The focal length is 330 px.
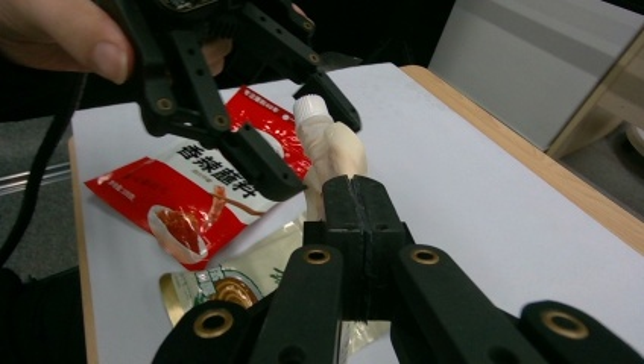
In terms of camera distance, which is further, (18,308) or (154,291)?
(18,308)

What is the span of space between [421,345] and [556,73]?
5.079ft

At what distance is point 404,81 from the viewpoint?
56.1cm

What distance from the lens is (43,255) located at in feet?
2.932

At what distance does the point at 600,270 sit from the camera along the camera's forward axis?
13.03 inches

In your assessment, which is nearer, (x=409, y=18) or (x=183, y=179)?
(x=183, y=179)

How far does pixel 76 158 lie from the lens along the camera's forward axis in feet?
1.163

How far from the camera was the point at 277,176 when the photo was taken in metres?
0.147

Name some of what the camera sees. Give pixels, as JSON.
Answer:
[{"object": "cream spouted pouch", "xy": [334, 155]}]

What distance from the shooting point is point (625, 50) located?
107.2 cm

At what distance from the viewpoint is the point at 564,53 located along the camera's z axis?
1.210 metres

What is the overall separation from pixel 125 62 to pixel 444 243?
30.7 cm

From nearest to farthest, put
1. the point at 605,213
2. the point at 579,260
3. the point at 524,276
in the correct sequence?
the point at 524,276, the point at 579,260, the point at 605,213

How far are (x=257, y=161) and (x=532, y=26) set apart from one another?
1520 mm

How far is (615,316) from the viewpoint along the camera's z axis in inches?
11.71

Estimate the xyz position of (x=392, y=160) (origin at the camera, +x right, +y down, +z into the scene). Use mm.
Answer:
(89, -27, 414)

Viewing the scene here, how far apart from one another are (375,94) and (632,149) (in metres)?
1.768

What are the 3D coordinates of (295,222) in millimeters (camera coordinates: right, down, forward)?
(-26, 40, 326)
